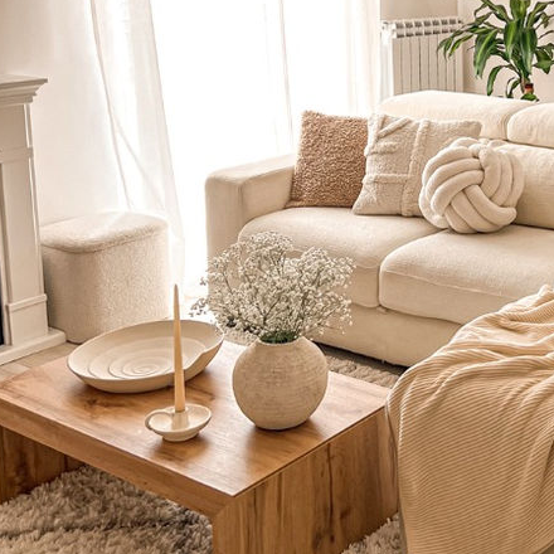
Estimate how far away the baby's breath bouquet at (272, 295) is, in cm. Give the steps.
Opposite edges: (192, 306), (350, 306)
Physical size ~ 35.3 cm
Apparent size = 350 - 192 = 158 px
Focal length ~ 1080 px
Distance = focal length * physical size / apparent size = 1080 * 35.3 / 158 = 241.3 cm
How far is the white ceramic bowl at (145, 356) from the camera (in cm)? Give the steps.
Opposite edges: (69, 370), (223, 335)
Physical size ~ 40.2 cm
Apparent size = sqrt((223 - 69)**2 + (370 - 335)**2) = 158 px
Distance = focal length * physical size / apparent size = 1080 * 40.2 / 158 = 274.8 cm
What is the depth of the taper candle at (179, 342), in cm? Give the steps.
Opposite edges: (178, 286), (179, 414)
Physical size ~ 28.4 cm
Apparent size = sqrt((179 - 178)**2 + (414 - 286)**2) = 128 px
Distance = focal length * physical size / apparent size = 1080 * 28.4 / 128 = 239.6 cm
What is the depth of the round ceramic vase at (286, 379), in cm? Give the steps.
Opposite edges: (232, 384), (327, 384)
Physical size ~ 21.4 cm
Apparent size = 327 - 232 = 95 px
Distance = focal length * physical size / apparent size = 1080 * 21.4 / 95 = 243.3 cm
